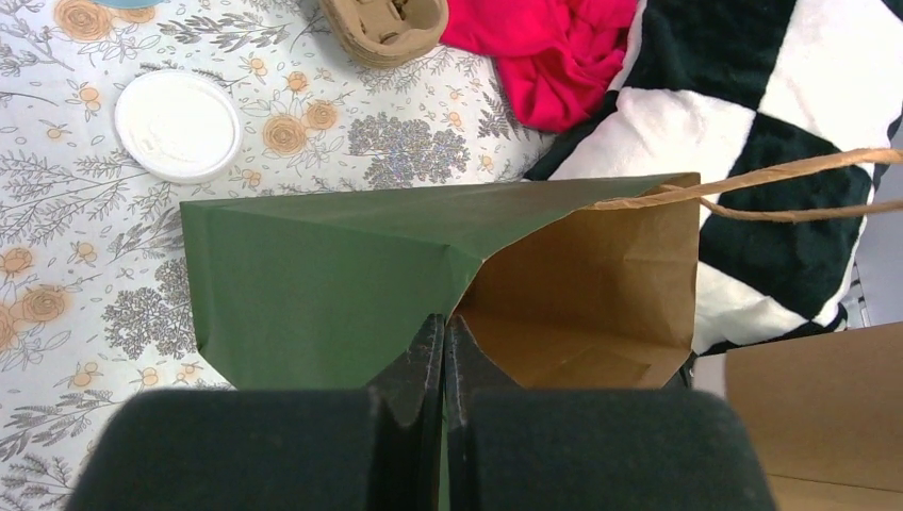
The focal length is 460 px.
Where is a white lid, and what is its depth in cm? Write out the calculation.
Position in the image: (177, 114)
Edge pixels: (140, 163), (217, 86)
Size in pixels = sqrt((217 - 140)**2 + (163 - 86)**2) = 109 px
Actual size ~ 9.0 cm
Distance = focal length * actual size / size in pixels = 460 * 9.0 / 109 = 38.0 cm
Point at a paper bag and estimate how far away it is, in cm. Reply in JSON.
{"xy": [324, 270], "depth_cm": 19.2}
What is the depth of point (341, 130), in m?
0.46
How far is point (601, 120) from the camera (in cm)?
50.0
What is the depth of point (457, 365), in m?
0.10
